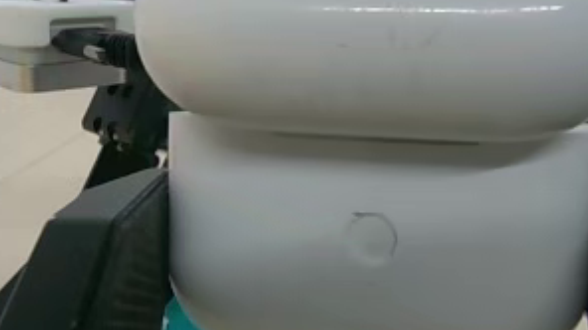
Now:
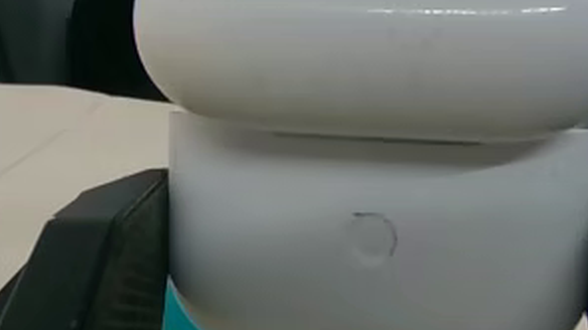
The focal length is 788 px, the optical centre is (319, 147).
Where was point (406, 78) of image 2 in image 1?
moved
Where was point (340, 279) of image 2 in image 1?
moved
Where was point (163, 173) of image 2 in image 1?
on the gripper
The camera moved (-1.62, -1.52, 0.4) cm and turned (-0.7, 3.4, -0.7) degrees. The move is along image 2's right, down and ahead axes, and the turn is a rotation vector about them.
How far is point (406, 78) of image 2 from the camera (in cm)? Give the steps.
In image 1: it moved, so can't triangulate
Depth ≈ 8.0 cm
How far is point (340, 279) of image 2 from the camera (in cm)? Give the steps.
In image 1: it moved, so can't triangulate
Depth ≈ 8.8 cm
